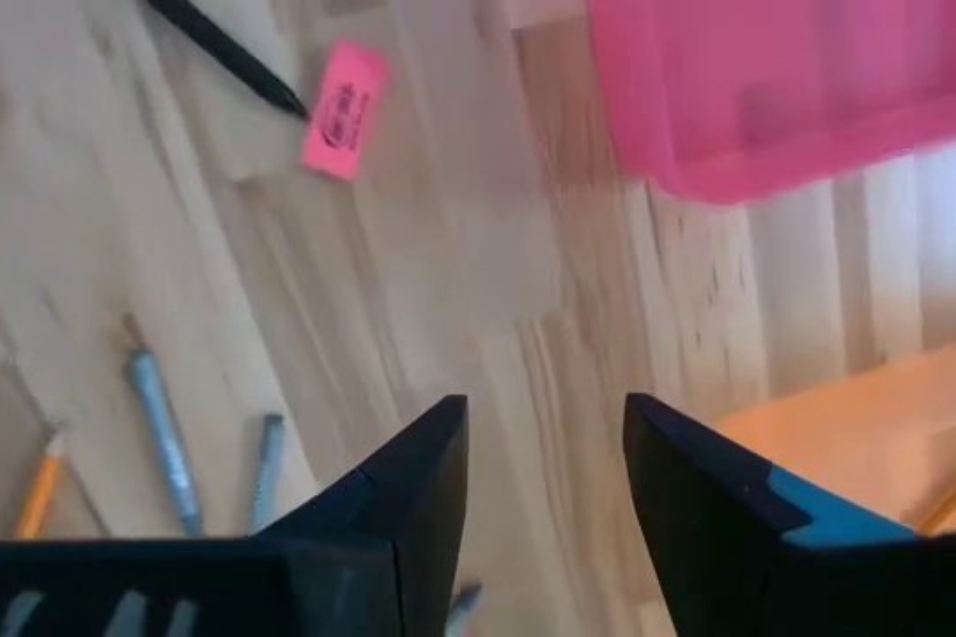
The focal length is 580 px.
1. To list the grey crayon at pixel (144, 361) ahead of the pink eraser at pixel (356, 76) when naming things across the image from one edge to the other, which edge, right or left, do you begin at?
left
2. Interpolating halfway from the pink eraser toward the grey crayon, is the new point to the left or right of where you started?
left
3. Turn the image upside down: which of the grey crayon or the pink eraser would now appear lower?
the pink eraser
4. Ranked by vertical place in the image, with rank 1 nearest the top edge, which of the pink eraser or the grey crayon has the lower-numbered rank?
the pink eraser
